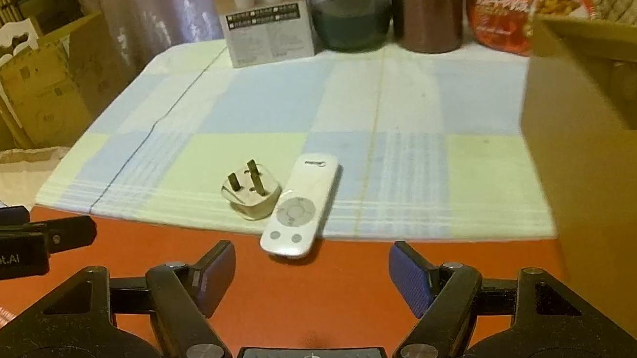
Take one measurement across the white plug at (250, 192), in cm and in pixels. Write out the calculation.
Real size ≈ 4.4 cm
Edge pixels: (233, 208), (271, 175)
Size in pixels = sqrt((271 - 233)^2 + (208 - 175)^2) = 50 px
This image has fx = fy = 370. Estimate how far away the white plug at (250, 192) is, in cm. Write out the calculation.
Distance from the camera = focal length * real size / size in pixels = 370 * 4.4 / 50 = 32.6 cm
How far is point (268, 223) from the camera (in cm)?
29.2
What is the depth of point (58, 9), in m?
1.426
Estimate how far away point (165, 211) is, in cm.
34.0
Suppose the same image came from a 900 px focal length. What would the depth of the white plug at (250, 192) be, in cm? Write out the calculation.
Distance from the camera = focal length * real size / size in pixels = 900 * 4.4 / 50 = 79.2 cm
